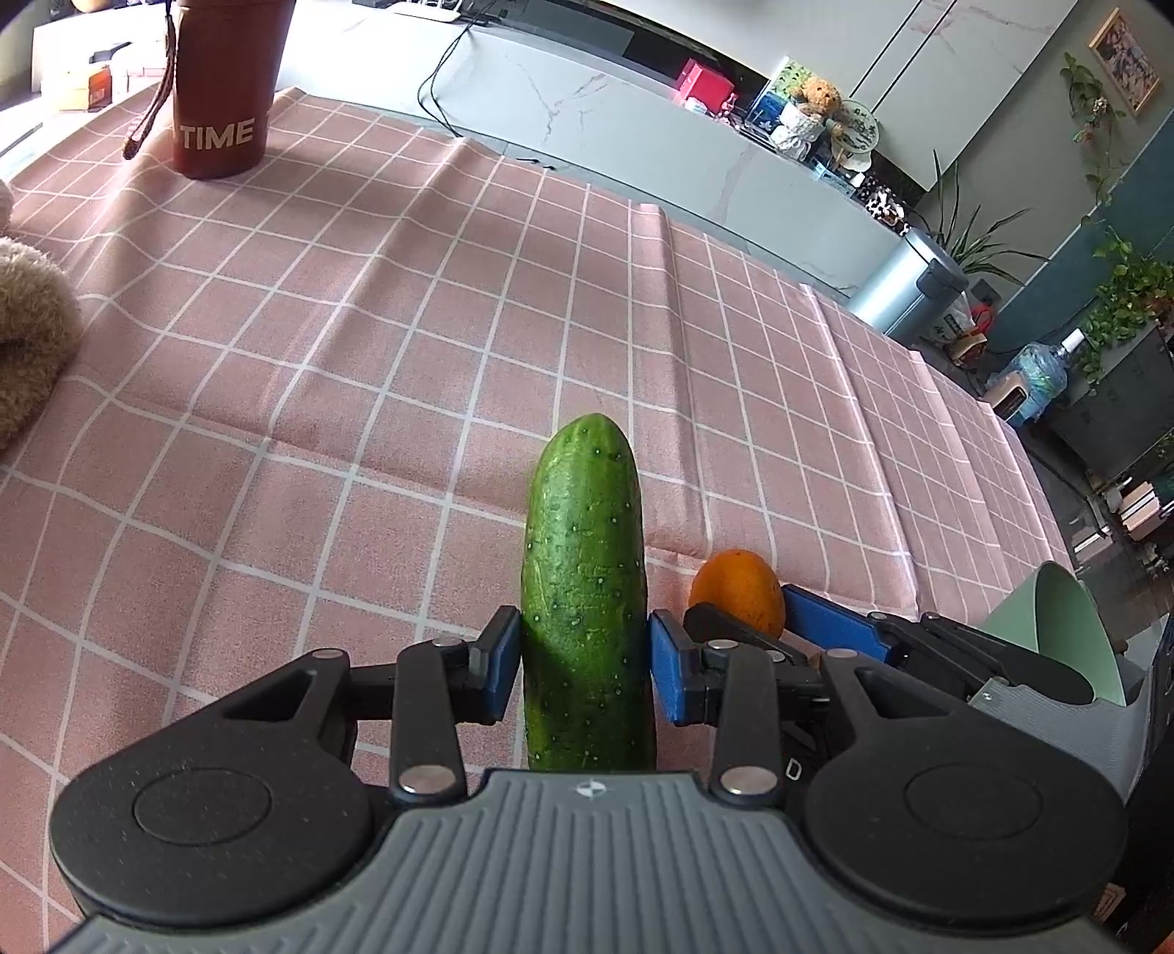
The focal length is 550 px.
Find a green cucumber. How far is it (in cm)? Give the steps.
Pixel: (585, 584)
Endpoints: (521, 597), (646, 590)
Size in the image = sqrt((646 - 521)^2 + (597 - 590)^2) = 125 px
True size ≈ 3.3 cm
Depth = focal length * true size / size in the image = 550 * 3.3 / 125 = 14.5 cm
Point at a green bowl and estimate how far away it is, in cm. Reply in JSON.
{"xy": [1049, 614], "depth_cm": 27.2}
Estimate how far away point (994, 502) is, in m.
0.435
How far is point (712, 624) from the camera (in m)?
0.184
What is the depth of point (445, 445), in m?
0.217
